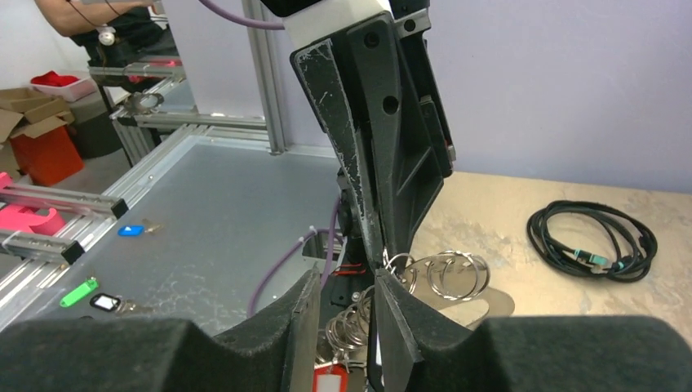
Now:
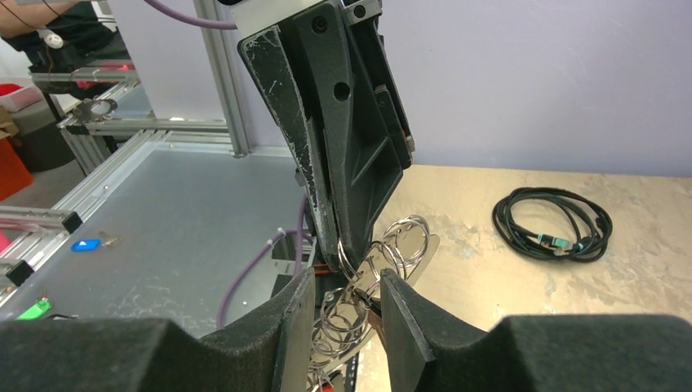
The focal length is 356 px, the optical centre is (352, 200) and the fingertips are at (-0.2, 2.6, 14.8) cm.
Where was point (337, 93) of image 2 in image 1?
[386, 106]
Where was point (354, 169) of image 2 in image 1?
[399, 179]
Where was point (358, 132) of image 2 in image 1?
[403, 142]
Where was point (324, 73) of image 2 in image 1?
[373, 87]
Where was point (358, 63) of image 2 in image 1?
[406, 75]
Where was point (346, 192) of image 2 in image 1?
[392, 203]
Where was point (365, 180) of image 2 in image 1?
[408, 190]
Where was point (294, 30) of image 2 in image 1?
[347, 44]
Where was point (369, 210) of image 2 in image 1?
[411, 218]
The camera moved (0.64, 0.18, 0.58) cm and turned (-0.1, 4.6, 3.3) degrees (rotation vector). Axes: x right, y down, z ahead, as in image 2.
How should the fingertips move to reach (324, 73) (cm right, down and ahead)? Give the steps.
Same point in image 1: (373, 87)
Lens distortion: small
With the camera's turn undone = (373, 87) rotated by (0.1, -4.6, -3.3) degrees = (338, 86)
Shift in x = 338 - 324 = 14 px
Pixels from centre = 338 - 352 = -14 px
Depth = (focal length * move right - pixels from centre * move ahead) / shift = (356 * 0.64 - (-14) * 0.58) / 14 = (227.84 - (-8.12)) / 14 = 235.96 / 14 = 16.9 cm
Right of the camera = (x - centre x) * depth / focal length = (324 - 352) * 16.9 / 356 = -1.3 cm
Down from the camera = (y - centre y) * depth / focal length = (73 - 200) * 16.9 / 356 = -6.0 cm
From the fingertips = (right, down, depth) - fingertips = (-1.3, -6.0, 16.9) - (-0.2, 2.6, 14.8) = (-1.1, -8.6, 2.1) cm
If I closed now, would that point be between the fingertips? no
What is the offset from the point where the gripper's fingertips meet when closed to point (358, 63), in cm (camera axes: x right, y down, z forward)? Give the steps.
Same point in image 1: (406, 75)
Lens distortion: small
With the camera's turn undone = (406, 75) rotated by (0.1, -4.6, -3.3) degrees = (370, 73)
Shift in x = 370 - 358 = 12 px
Pixels from centre = 370 - 352 = 18 px
Depth = (focal length * move right - pixels from centre * move ahead) / shift = (356 * 0.64 - 18 * 0.58) / 12 = (227.84 - 10.44) / 12 = 217.4 / 12 = 18.1 cm
Right of the camera = (x - centre x) * depth / focal length = (358 - 352) * 18.1 / 356 = 0.3 cm
Down from the camera = (y - centre y) * depth / focal length = (63 - 200) * 18.1 / 356 = -7.0 cm
From the fingertips = (right, down, depth) - fingertips = (0.3, -7.0, 18.1) - (-0.2, 2.6, 14.8) = (0.5, -9.6, 3.3) cm
If I closed now, would that point be between the fingertips? no
